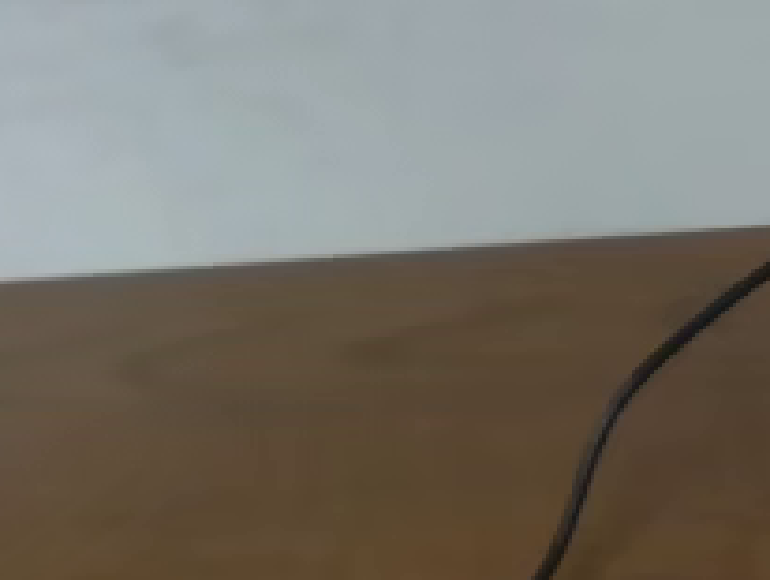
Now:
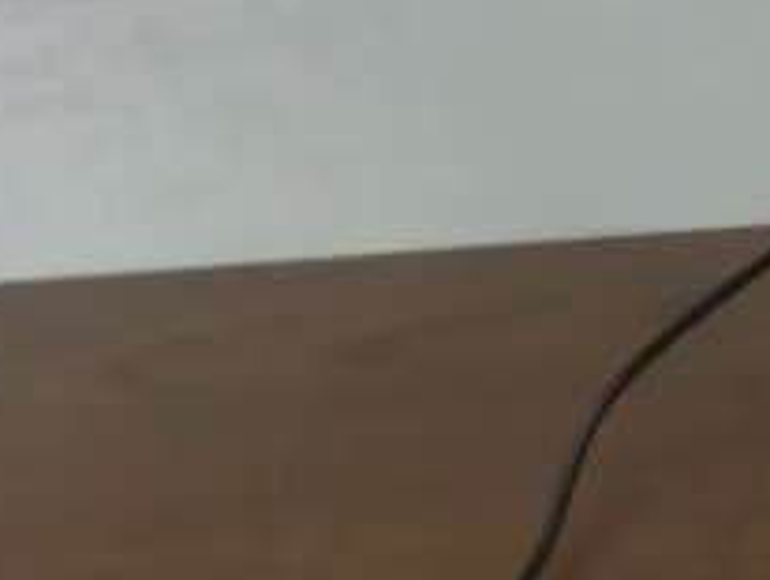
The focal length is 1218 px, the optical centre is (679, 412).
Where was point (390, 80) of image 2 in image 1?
[404, 79]
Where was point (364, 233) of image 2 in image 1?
[377, 232]
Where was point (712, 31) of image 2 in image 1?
[725, 31]
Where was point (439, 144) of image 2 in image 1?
[452, 143]
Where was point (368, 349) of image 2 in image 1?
[381, 348]
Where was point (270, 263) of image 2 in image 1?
[284, 262]
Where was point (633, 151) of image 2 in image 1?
[646, 150]
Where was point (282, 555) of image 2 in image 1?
[296, 553]
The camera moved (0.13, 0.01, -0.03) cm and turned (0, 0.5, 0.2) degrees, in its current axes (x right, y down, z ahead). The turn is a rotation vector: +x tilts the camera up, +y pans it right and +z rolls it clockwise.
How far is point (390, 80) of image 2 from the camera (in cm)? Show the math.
In image 1: (404, 79)
Lens distortion: small
Corrected for the turn = (404, 79) rotated by (0, -0.5, -0.2) degrees = (392, 79)
Parallax in x = 392 - 390 = 2 px, too small to triangulate
Depth ~ 57.9 cm
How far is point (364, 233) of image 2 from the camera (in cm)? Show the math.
In image 1: (377, 232)
Lens distortion: small
Corrected for the turn = (377, 232) rotated by (0, -0.5, -0.2) degrees = (365, 233)
Parallax in x = 365 - 364 = 1 px, too small to triangulate
Depth ~ 61.7 cm
